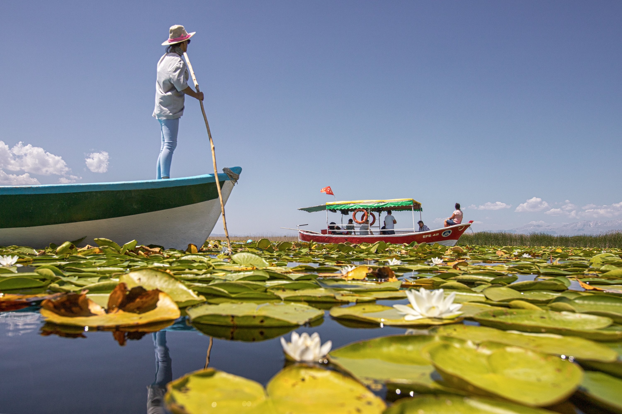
The distance between the lens and the spot at pixel column 106, row 219 is 4.31 meters.
The distance between the lens and the spot at pixel column 224, row 322 is 1.61 meters.
The distance between the lens and the person standing on boat at column 171, row 95 is 4.21 meters.
The distance between the lens and the spot at pixel column 45, row 206 is 4.10 meters.
The distance between the lens and the long wooden punting pole at column 213, row 154 is 4.14 meters.
